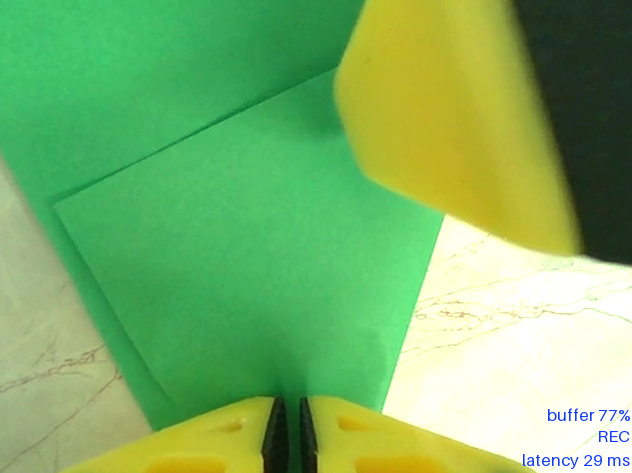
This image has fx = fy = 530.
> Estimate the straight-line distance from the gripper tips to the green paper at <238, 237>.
0.035 m
